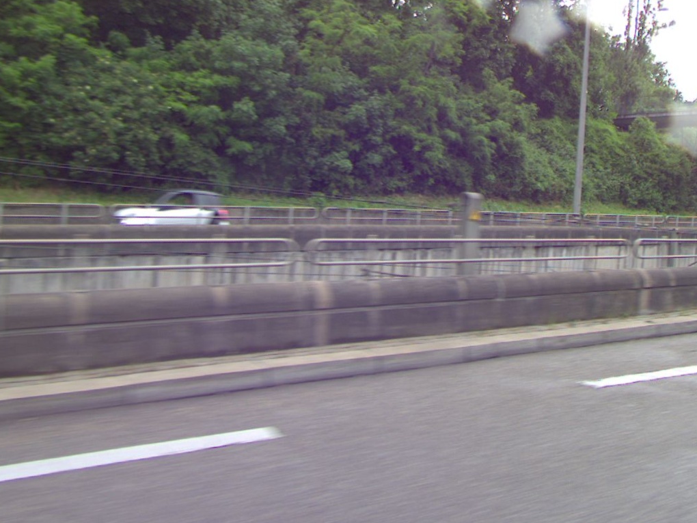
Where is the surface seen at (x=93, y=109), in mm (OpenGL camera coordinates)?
(-8192, 4731, -21893)

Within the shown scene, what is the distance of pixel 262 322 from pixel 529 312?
140 inches

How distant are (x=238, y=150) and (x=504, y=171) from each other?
50.7ft

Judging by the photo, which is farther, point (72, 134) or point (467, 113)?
point (467, 113)

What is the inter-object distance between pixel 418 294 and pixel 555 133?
37511 millimetres

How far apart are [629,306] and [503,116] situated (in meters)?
26.9

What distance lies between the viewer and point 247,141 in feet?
83.1

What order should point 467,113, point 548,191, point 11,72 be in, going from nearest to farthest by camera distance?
1. point 11,72
2. point 467,113
3. point 548,191

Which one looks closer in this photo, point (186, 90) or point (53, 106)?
point (53, 106)

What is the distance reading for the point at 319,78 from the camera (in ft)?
91.5

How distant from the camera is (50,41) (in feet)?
77.4

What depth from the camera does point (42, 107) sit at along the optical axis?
22567 millimetres

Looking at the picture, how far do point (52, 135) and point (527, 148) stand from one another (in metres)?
23.1

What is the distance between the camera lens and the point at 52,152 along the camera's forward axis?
23115mm

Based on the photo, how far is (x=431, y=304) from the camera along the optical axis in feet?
24.4

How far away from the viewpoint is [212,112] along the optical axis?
24594mm

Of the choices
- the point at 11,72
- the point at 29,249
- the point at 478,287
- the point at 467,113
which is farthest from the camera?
the point at 467,113

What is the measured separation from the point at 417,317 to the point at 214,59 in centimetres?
2018

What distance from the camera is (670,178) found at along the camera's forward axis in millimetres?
41725

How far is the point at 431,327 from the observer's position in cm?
749

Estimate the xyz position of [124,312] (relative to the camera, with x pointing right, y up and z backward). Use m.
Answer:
(-1.87, -0.41, -5.78)

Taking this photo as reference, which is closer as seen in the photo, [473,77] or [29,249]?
[29,249]

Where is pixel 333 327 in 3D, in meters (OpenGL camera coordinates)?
(-0.14, -0.64, -6.84)
